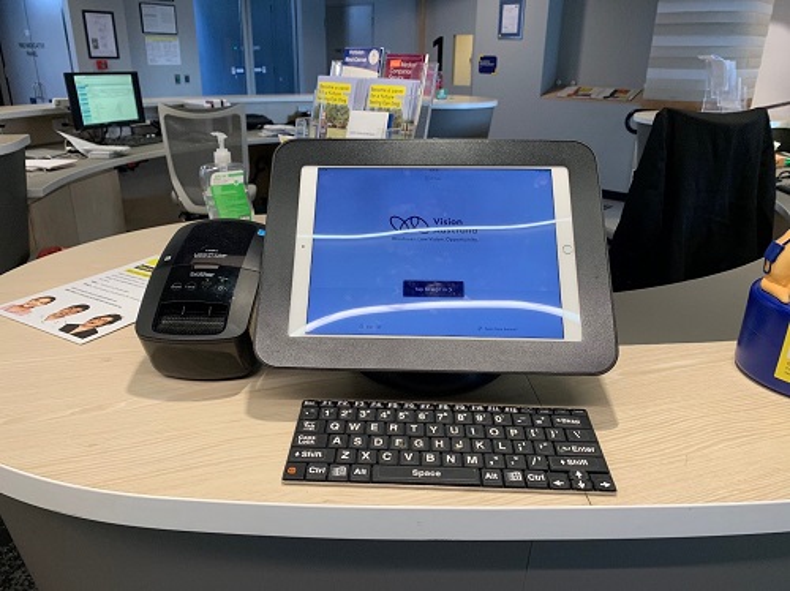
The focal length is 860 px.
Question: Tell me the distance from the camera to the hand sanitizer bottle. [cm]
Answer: 151.7 centimetres.

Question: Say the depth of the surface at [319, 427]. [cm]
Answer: 96.4 centimetres.

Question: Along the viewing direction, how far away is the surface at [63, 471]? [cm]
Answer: 91.2 centimetres.

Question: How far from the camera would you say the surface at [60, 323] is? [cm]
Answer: 119.8 centimetres.

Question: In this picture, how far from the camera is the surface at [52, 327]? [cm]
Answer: 118.4 centimetres.

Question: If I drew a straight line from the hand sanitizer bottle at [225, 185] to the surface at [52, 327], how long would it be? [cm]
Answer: 44.4 centimetres.

